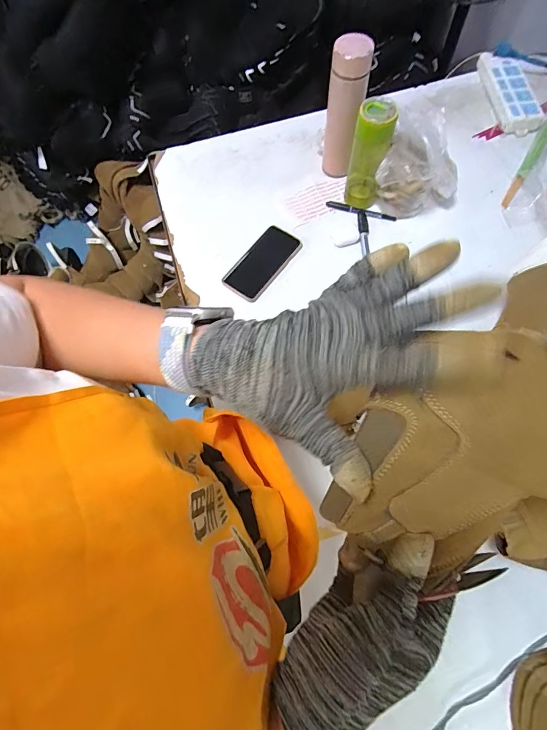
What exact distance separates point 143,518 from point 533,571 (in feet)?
2.031

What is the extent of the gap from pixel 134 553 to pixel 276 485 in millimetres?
244

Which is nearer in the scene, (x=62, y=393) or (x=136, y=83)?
(x=62, y=393)

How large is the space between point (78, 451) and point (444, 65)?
1711 millimetres

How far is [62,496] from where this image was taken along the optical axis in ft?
0.611

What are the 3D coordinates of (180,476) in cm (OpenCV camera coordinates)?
(-6.3, 7.6, 25.9)

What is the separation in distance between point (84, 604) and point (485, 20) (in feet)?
5.555

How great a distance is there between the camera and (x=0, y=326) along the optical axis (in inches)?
10.15

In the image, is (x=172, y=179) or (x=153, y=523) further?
(x=172, y=179)

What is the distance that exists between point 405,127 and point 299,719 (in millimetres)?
872

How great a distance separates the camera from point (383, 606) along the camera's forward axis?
0.233 m

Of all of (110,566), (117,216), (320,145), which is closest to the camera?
(110,566)

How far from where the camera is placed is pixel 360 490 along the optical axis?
0.212m

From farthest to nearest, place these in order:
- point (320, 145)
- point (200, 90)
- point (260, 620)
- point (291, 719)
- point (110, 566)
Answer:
1. point (200, 90)
2. point (320, 145)
3. point (260, 620)
4. point (291, 719)
5. point (110, 566)

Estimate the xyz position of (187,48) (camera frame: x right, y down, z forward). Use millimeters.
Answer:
(-339, -1244, 1494)

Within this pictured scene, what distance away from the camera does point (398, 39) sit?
4.941ft

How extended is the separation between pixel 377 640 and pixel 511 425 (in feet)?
0.478

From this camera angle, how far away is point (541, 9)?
3.931 ft

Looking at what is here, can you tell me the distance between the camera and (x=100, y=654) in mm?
169

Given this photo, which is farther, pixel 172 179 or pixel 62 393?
pixel 172 179

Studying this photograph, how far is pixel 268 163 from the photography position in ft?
2.797

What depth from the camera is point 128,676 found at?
0.173m

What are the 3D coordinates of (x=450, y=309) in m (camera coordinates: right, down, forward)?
(0.099, -0.031, 0.213)
